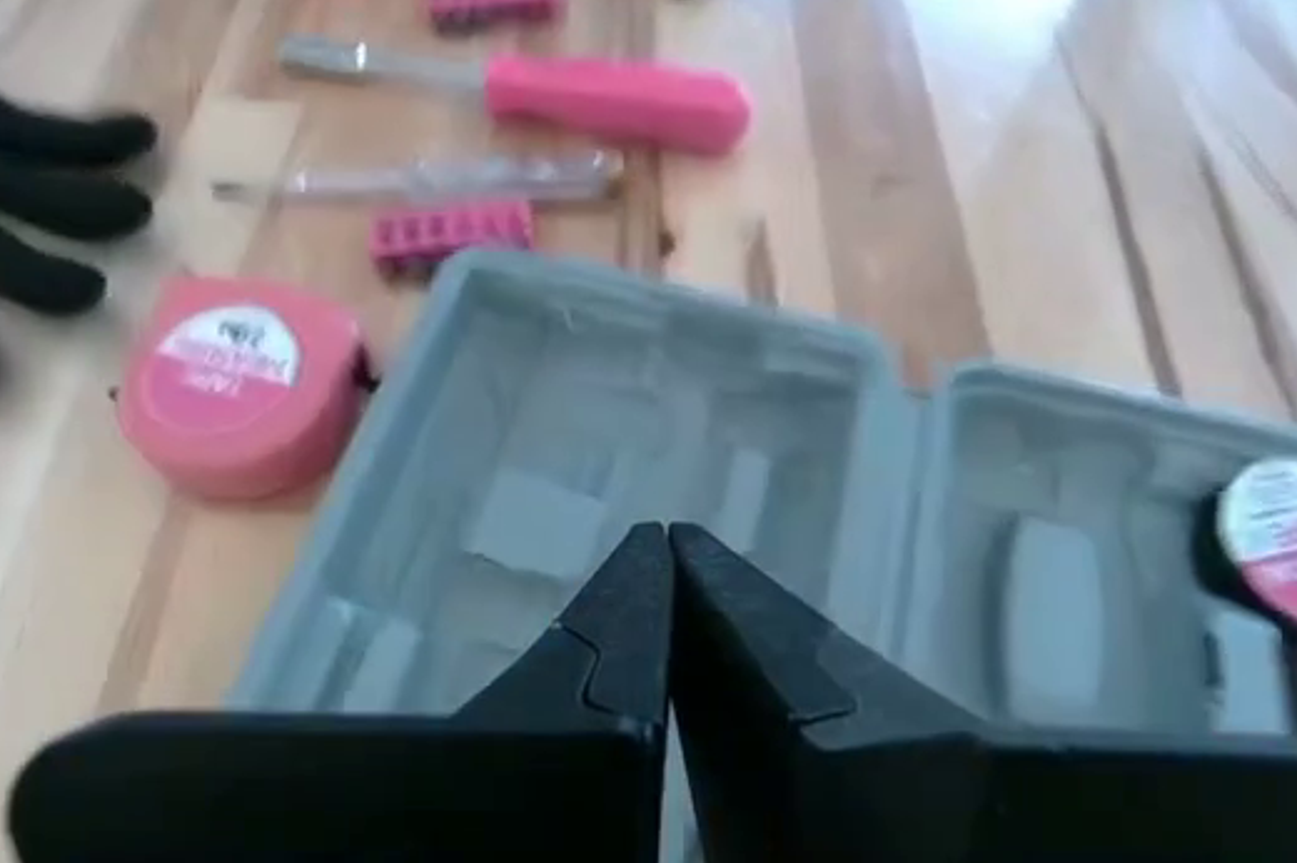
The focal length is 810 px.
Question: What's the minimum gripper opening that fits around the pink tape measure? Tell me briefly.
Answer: I'd put it at 2.4 inches.

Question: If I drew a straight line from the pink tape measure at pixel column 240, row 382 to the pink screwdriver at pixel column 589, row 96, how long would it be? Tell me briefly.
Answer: Close to 5.7 inches.

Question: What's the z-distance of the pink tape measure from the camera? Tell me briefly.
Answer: Maybe 8.3 inches.

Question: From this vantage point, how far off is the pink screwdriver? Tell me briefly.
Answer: Maybe 10.5 inches.

